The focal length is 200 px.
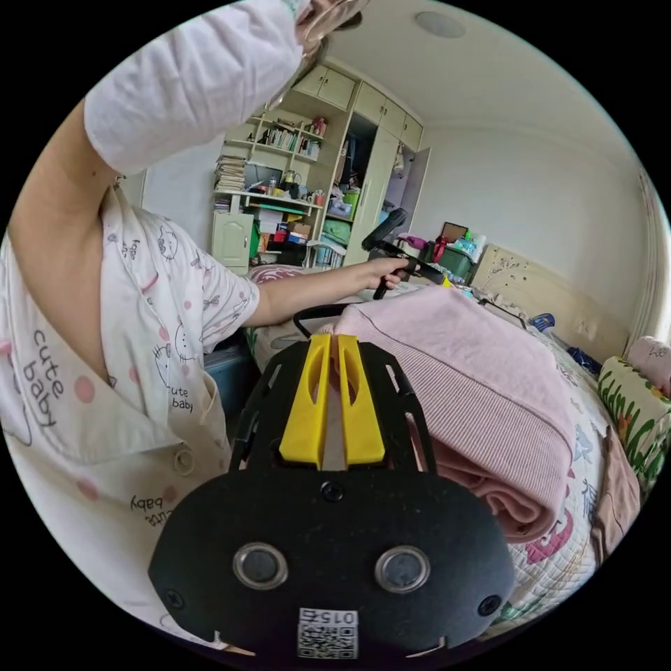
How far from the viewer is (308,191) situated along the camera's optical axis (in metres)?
2.554

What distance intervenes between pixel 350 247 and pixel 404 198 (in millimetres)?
1480

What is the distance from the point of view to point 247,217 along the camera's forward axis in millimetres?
1995

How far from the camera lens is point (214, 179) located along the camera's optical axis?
1.880 meters

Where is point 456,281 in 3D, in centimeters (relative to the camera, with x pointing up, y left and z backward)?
(73.3, -154.7, -213.0)

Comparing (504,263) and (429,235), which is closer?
(504,263)

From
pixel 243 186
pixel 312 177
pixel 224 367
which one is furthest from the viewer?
pixel 312 177

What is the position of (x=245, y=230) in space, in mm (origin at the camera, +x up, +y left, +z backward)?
(1346, 1080, -2072)

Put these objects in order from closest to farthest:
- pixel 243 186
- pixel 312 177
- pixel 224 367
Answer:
pixel 224 367 → pixel 243 186 → pixel 312 177

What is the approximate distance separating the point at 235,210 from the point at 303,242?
100.7 centimetres

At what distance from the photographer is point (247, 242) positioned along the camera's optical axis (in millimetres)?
2175

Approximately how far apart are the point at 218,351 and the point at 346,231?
114.90 inches

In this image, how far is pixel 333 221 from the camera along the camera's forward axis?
2.676 meters

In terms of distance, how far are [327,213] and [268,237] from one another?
0.918 m

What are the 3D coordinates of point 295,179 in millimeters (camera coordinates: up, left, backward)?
(2478, 589, -2425)

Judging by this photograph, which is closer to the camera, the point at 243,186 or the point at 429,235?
the point at 243,186

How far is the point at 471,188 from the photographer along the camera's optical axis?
197.6 cm

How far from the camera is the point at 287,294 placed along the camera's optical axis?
385 mm

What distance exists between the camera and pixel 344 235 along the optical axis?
282.1 centimetres

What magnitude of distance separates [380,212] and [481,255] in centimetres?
174.4

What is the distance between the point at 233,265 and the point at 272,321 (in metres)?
2.324

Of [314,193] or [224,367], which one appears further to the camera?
[314,193]

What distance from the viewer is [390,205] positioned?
3014 millimetres
